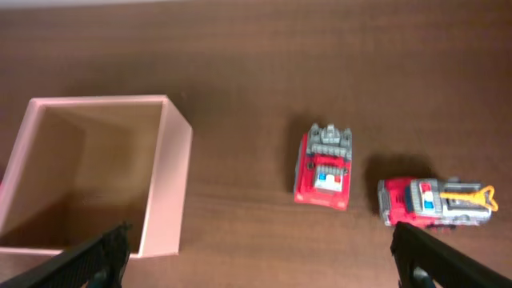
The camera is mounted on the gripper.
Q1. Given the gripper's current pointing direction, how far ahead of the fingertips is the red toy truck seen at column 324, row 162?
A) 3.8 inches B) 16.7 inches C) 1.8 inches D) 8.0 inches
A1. D

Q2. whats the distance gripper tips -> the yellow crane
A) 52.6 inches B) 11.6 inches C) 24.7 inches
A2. B

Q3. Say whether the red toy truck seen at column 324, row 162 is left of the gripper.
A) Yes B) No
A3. B

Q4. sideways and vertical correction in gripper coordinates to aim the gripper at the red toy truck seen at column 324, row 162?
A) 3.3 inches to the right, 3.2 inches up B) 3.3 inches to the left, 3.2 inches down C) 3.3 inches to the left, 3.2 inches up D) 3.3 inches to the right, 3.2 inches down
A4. D

